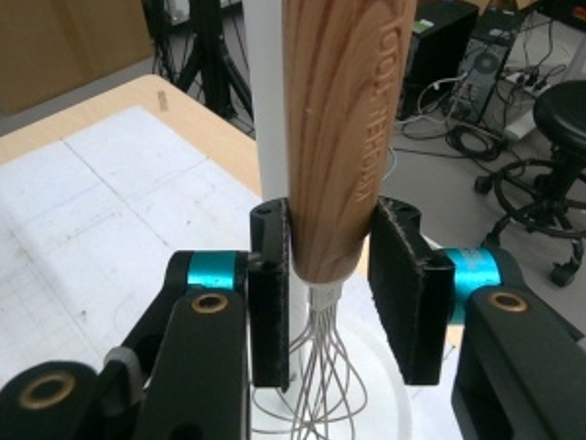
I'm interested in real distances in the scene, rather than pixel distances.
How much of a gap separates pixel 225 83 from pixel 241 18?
89.5 centimetres

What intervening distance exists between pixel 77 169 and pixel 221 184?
0.687 feet

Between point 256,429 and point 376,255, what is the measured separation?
1.006 feet

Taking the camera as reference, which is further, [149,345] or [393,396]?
[393,396]

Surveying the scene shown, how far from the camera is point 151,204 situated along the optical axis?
54.5cm

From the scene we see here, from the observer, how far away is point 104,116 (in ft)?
2.282

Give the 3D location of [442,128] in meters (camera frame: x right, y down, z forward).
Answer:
(0.595, -0.366, 1.698)

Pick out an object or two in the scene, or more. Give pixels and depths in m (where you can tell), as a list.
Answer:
- wooden handle [342, 132]: 0.084 m
- white hook stand [264, 92]

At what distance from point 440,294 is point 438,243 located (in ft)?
4.322

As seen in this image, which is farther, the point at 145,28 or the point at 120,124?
the point at 145,28

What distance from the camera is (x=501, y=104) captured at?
5.831ft

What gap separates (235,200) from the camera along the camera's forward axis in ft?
1.806

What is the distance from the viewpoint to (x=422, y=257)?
3.08 inches

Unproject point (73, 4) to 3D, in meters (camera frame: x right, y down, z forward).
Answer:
(-0.884, -0.864, 1.678)

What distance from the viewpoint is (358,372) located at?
1.275 ft

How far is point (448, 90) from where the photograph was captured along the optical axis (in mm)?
1668

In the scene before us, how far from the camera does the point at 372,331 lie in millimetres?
417

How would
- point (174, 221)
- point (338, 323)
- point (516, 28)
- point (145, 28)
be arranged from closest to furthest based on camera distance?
point (338, 323) < point (174, 221) < point (516, 28) < point (145, 28)
